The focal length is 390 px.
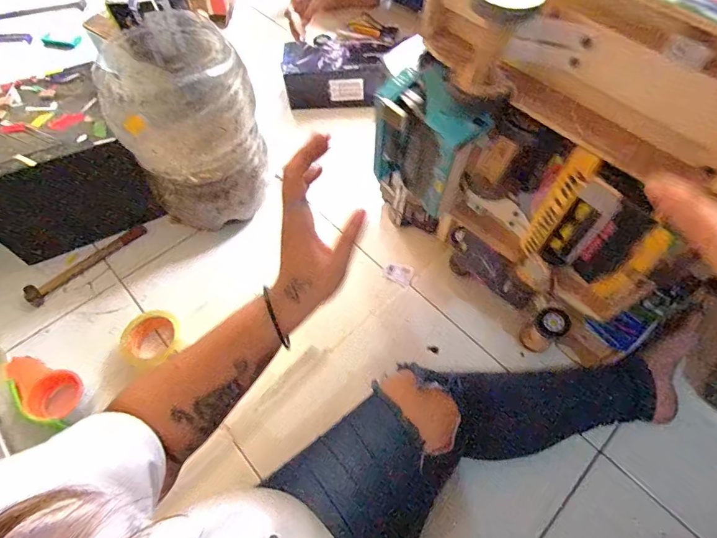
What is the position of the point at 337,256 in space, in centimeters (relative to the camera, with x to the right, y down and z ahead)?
(-1.7, -1.0, 31.3)

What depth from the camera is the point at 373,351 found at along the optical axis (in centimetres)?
69.8

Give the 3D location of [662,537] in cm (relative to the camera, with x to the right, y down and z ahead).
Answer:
(41.8, 36.9, 53.9)

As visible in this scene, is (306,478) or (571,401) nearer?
(306,478)

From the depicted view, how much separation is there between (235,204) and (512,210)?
52.3 centimetres

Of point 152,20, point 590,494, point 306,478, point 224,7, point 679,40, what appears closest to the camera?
point 679,40

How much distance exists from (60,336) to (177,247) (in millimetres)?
263

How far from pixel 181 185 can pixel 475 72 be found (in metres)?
0.580

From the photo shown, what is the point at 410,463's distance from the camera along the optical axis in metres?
0.464

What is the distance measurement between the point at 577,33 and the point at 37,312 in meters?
0.934

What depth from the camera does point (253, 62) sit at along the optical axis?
1.348 meters

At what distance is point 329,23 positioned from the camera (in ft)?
4.075

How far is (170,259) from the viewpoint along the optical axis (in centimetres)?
81.9

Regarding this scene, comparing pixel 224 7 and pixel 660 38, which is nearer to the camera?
pixel 660 38

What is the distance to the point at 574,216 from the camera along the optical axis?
35.9 cm

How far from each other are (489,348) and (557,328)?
11.5cm

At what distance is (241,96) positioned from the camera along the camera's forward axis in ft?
2.136

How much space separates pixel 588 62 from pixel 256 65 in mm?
1293

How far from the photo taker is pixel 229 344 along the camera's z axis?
1.142 feet

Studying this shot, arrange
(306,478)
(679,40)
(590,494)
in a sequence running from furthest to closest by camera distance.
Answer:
1. (590,494)
2. (306,478)
3. (679,40)

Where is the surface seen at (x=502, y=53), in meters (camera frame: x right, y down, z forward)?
(0.117, -0.175, 0.319)

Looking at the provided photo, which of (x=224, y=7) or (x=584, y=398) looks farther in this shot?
(x=224, y=7)

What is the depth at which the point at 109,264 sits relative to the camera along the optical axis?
0.797 m
